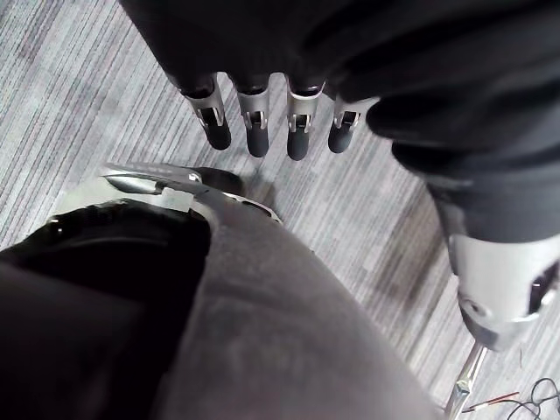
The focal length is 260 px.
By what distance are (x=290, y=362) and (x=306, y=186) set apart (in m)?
0.568

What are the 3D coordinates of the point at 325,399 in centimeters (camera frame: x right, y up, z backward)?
(0.9, -4.4, -6.5)

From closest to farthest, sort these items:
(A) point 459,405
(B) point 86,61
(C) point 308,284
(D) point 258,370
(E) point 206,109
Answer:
1. (D) point 258,370
2. (C) point 308,284
3. (E) point 206,109
4. (B) point 86,61
5. (A) point 459,405

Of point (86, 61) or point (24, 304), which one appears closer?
point (24, 304)

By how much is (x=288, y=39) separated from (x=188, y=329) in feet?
0.256

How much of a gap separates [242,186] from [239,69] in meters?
0.511

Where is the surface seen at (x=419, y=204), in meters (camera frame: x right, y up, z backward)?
(0.345, 0.037, -0.699)

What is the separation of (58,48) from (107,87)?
99 millimetres

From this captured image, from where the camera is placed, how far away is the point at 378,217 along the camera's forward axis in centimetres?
67.5

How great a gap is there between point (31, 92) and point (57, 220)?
54.5cm

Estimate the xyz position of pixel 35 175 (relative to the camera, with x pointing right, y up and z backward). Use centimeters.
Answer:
(-46.5, 8.0, -49.5)

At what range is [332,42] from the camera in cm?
6.2

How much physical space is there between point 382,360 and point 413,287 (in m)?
0.719

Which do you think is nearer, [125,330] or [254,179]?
[125,330]

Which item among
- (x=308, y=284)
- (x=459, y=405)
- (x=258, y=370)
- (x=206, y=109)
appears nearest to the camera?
(x=258, y=370)

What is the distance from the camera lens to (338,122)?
0.141 metres

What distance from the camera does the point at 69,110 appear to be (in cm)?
49.5

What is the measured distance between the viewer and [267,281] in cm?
9.0

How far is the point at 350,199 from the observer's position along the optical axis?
653 millimetres

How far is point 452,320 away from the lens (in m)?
0.767

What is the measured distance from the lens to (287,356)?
6.9 centimetres

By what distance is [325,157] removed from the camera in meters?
0.627

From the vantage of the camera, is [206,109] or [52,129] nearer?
[206,109]
